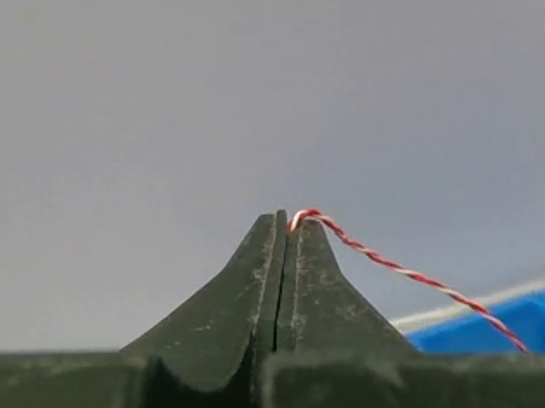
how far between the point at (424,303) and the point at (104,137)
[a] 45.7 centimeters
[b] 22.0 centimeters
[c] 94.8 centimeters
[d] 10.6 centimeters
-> [a]
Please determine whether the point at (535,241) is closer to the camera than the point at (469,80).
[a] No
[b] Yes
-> [a]
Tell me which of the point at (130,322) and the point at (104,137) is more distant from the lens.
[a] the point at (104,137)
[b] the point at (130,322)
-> [b]
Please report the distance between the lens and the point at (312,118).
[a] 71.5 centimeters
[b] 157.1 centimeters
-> [a]
